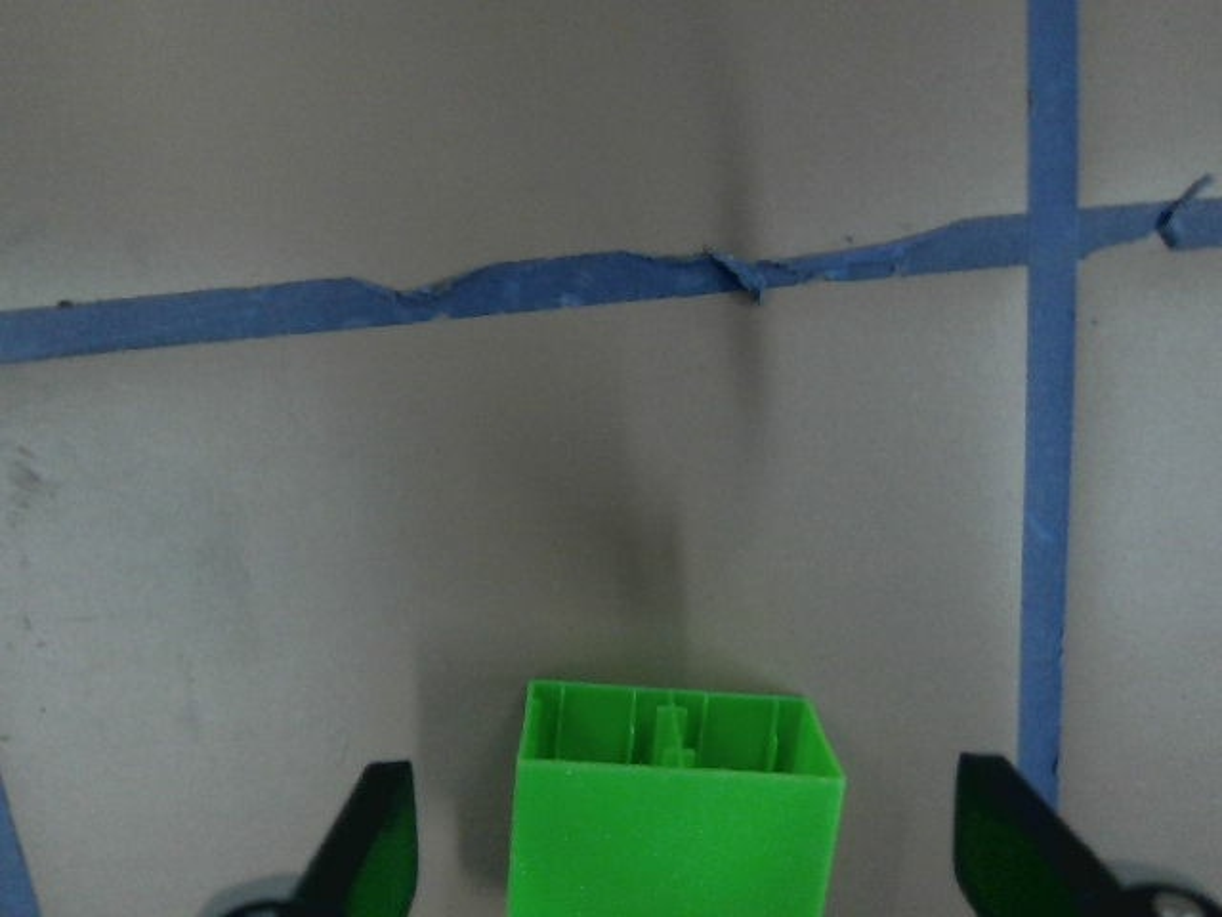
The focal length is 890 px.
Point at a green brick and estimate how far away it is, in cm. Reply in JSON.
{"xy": [669, 803], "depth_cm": 16.2}
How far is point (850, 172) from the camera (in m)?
0.170
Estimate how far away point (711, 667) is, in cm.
19.5
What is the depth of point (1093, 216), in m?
0.174
